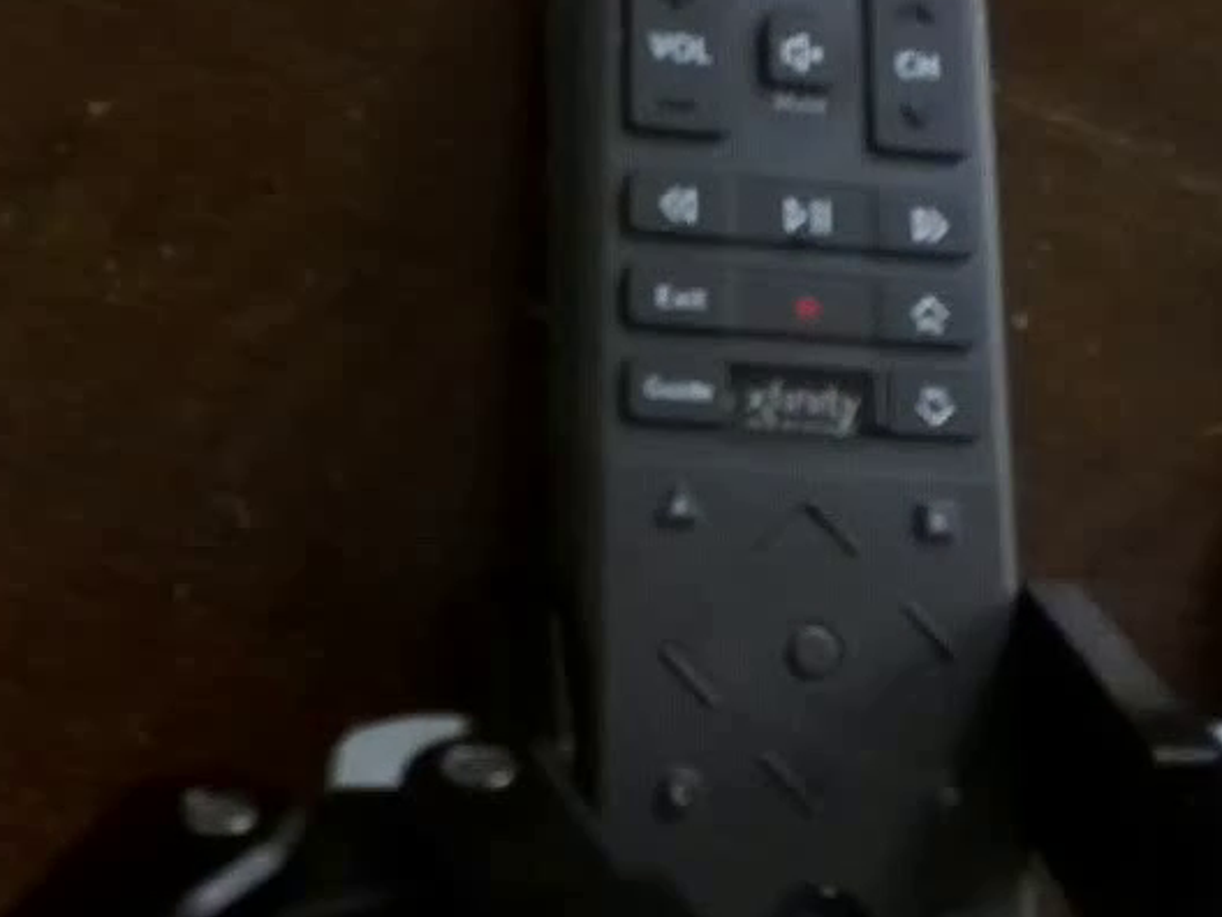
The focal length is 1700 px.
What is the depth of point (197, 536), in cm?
17.0
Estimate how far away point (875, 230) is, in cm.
16.4
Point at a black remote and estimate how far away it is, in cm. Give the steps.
Position in the image: (788, 573)
Edges: (553, 466), (1008, 443)
Span in the image = sqrt((1008 - 553)^2 + (466 - 443)^2) = 456 px
Real span: about 4.4 cm
Distance = focal length * real span / span in the image = 1700 * 4.4 / 456 = 16.4 cm
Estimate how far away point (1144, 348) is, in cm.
19.0
